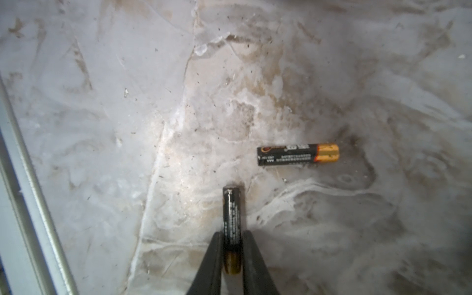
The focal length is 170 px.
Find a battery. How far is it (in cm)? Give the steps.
Pixel: (286, 155)
Edge pixels: (257, 156), (339, 151)
Apparent size = √((339 - 257)² + (156 - 151)²) = 82 px
Real size ≈ 4.3 cm
Depth = focal length × real size / apparent size = 170 × 4.3 / 82 = 8.9 cm
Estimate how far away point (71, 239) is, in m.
0.107
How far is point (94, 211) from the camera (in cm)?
10.7
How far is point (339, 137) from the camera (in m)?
0.097
